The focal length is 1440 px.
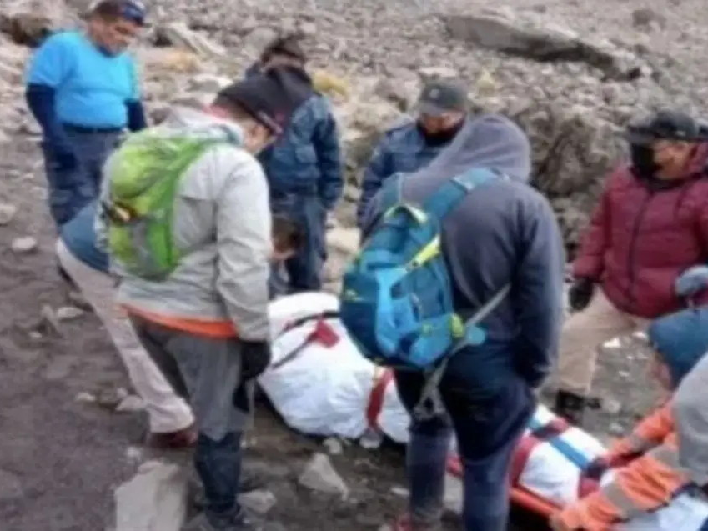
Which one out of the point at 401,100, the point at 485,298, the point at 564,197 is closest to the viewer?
the point at 485,298

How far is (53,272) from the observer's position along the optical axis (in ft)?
26.5

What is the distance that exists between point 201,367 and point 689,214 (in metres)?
2.27

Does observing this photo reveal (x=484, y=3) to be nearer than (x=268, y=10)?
No

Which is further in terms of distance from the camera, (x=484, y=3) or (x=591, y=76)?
(x=484, y=3)

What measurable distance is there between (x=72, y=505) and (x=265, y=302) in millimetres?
1356

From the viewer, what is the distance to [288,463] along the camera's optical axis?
6145mm

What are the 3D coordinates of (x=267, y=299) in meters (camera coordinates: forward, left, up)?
(4.92, 0.30, -0.12)

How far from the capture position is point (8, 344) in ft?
22.9

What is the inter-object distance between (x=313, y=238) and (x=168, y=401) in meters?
1.81

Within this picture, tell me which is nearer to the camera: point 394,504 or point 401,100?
point 394,504

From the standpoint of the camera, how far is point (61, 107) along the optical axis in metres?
7.22

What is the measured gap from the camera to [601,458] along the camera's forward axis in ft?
18.9

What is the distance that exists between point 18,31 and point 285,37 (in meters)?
9.18

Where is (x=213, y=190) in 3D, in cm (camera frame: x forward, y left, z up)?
(481, 47, 25)

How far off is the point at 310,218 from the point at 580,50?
552 inches

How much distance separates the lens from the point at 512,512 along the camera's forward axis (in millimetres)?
5831

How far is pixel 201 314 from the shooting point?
4965 mm

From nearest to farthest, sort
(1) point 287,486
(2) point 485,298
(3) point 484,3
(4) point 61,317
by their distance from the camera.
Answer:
1. (2) point 485,298
2. (1) point 287,486
3. (4) point 61,317
4. (3) point 484,3

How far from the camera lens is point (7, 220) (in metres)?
8.68

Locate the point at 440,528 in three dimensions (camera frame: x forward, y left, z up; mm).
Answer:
(5547, -334, -1011)

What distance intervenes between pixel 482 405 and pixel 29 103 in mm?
3380

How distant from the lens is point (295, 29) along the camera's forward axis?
20501 mm
